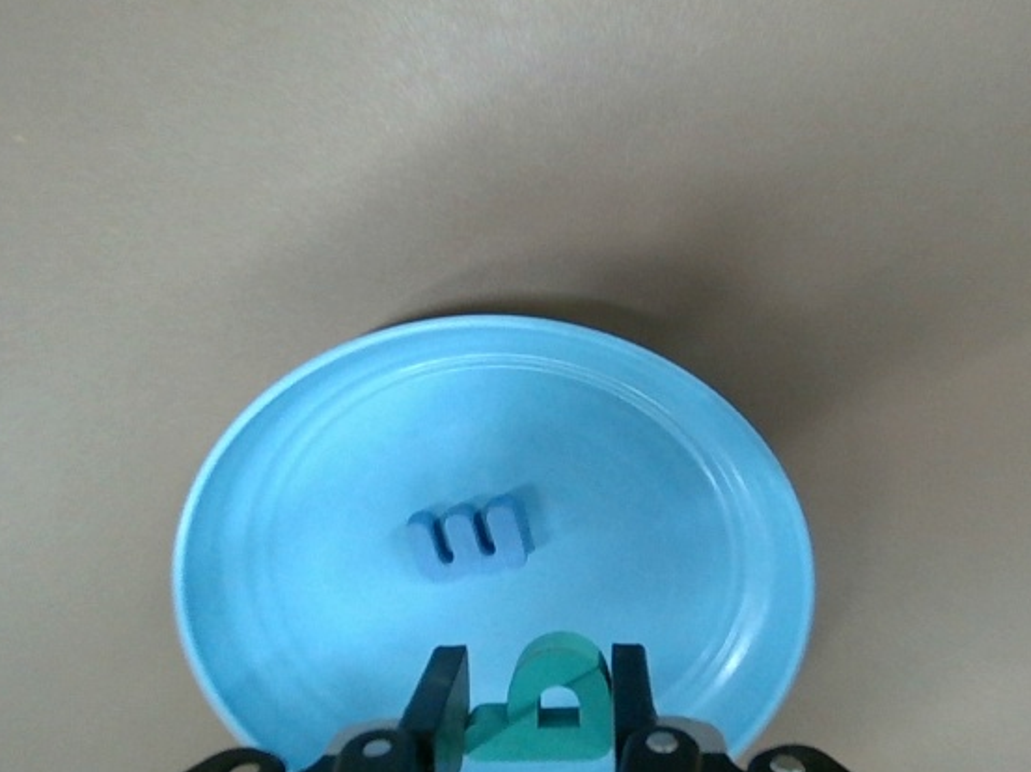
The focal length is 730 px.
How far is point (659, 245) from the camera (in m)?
0.21
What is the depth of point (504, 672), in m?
0.26
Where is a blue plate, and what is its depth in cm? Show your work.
Pixel: (664, 530)
Edges: (177, 550), (804, 528)
Apparent size = sqrt((804 - 177)**2 + (550 - 528)**2) = 627 px
True size ~ 18.7 cm
Distance = focal length * true size / apparent size = 730 * 18.7 / 627 = 21.8 cm
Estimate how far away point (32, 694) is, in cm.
26.0
